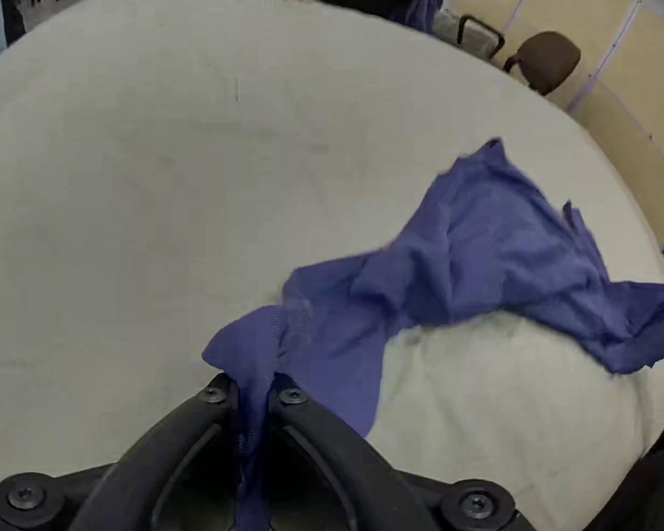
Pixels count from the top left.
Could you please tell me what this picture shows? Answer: A black gripper is holding one end of a crumpled blue-purple cloth that lies across a pale, rounded surface.
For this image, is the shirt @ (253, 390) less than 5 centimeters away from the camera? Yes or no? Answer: No.
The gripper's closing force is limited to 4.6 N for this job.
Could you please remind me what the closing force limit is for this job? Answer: The closing force limit is 4.6 N.
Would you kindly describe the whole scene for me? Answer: A blue-purple piece of fabric, possibly a garment, is spread in loose folds over a large off-white surface with a curved edge. Two black gripper fingers at the bottom of the view are pinching one end of it. Beyond the surface, a dark brown chair stands on a tan floor near the upper right.
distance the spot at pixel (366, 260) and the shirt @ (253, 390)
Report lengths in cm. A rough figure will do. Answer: 15
